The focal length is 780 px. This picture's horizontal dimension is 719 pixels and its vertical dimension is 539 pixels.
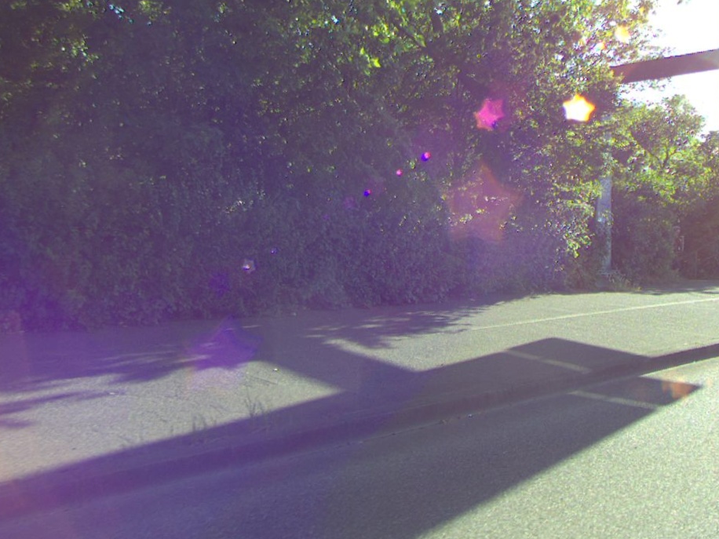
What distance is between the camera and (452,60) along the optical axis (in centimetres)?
1365

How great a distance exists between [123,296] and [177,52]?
131 inches

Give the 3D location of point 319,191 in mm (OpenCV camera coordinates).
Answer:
(-616, -1116, 11555)

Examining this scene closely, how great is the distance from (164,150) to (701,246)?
1744 cm

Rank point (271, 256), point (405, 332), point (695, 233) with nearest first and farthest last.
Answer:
point (405, 332)
point (271, 256)
point (695, 233)

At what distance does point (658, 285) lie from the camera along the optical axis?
1658 cm

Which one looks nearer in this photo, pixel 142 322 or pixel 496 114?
pixel 142 322

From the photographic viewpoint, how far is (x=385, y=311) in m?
11.0

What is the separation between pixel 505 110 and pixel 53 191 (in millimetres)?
9040

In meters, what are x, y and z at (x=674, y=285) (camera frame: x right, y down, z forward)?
(6.47, 0.31, 16.75)

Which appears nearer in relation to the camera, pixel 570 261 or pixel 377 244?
pixel 377 244

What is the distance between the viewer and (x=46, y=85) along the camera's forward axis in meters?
9.52

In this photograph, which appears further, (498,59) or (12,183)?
(498,59)

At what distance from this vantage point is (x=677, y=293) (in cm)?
1516

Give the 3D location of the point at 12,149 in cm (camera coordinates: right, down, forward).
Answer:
(-401, -133, 866)

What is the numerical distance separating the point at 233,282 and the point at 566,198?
324 inches

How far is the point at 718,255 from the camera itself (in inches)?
856

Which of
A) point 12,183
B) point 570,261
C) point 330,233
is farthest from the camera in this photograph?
point 570,261

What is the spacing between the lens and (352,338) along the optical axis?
8715mm

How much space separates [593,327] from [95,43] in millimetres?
7050

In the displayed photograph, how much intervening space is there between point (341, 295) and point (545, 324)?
2853 millimetres

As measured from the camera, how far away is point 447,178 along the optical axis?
15.2 metres

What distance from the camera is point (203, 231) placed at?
9675 mm
